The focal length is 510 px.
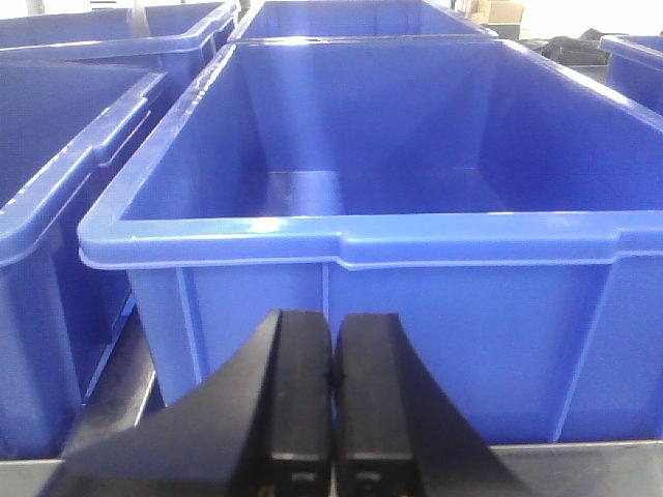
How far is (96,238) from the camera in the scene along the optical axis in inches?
8.93

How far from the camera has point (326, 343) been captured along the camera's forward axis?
0.344ft

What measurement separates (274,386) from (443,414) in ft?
0.095

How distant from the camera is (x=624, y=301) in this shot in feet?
0.846

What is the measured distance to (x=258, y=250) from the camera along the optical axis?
0.756ft

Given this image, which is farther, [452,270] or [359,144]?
[359,144]

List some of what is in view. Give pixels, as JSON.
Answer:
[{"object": "bin wall", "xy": [418, 340]}]

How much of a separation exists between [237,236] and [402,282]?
0.269ft

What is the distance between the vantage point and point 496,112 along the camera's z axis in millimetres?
627

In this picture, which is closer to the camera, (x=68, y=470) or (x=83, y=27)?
(x=68, y=470)

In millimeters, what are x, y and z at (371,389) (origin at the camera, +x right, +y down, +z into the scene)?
(9, 27, 86)

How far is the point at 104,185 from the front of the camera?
1.135ft

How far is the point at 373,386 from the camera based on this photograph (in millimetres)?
87

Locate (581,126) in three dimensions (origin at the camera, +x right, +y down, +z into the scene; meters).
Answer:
(0.223, -0.085, 0.438)

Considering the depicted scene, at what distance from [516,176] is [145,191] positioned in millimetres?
428

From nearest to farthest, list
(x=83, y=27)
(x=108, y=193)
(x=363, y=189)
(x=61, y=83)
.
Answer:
(x=108, y=193) → (x=61, y=83) → (x=363, y=189) → (x=83, y=27)

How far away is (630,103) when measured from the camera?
392 mm

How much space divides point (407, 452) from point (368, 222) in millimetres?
171
